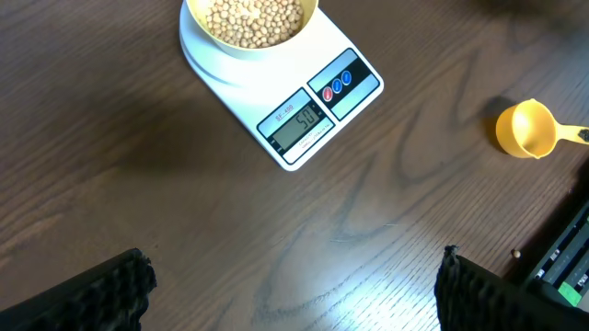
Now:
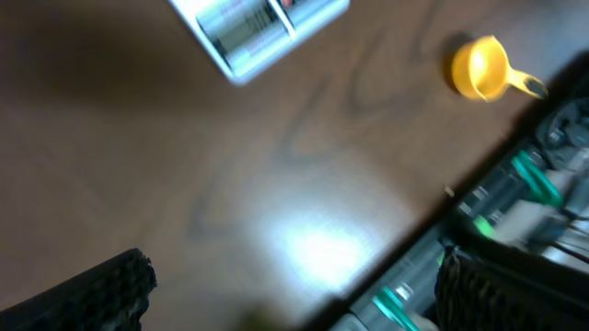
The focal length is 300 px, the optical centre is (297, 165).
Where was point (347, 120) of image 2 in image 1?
[397, 193]
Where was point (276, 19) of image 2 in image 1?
[324, 116]
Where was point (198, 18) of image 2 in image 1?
[259, 128]
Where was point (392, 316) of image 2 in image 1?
out of view
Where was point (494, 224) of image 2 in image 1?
[581, 290]
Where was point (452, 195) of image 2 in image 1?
[522, 258]
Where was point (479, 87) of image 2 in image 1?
[527, 147]
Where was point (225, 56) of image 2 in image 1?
[282, 154]
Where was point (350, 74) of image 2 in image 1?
[394, 150]
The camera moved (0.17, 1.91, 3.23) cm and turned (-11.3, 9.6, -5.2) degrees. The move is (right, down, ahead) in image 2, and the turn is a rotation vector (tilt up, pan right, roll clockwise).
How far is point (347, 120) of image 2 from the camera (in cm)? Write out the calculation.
Same point in image 1: (397, 193)
Lens distortion: small
With the camera's turn undone = (397, 193) rotated by (11.3, -9.6, 5.2) degrees = (343, 140)
Parallax in y = 140 - 120 = 20 px
Pixels from centre = 140 - 165 = -25 px
Depth = (focal length * move down - pixels from centre * move ahead) / parallax = (300 * 1.91 - (-25) * 3.23) / 20 = (573 - (-80.75)) / 20 = 653.75 / 20 = 32.7 cm
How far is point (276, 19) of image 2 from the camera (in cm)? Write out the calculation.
Same point in image 1: (324, 116)
Lens distortion: small
With the camera's turn undone = (324, 116) rotated by (11.3, -9.6, 5.2) degrees = (281, 53)
Parallax in y = 53 - 19 = 34 px
Pixels from centre = 53 - 165 = -112 px
Depth = (focal length * move down - pixels from centre * move ahead) / parallax = (300 * 1.91 - (-112) * 3.23) / 34 = (573 - (-361.76)) / 34 = 934.76 / 34 = 27.5 cm
